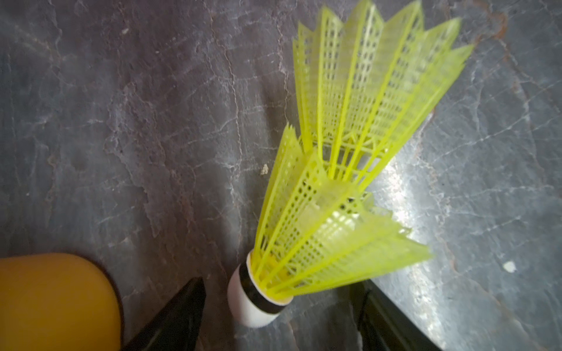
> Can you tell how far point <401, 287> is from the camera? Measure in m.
0.097
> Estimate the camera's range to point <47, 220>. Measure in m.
0.127
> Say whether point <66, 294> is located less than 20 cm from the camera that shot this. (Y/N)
Y.
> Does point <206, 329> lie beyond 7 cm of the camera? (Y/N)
Y.
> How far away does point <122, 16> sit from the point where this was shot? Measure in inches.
5.6
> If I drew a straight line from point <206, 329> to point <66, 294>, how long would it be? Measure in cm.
6.5
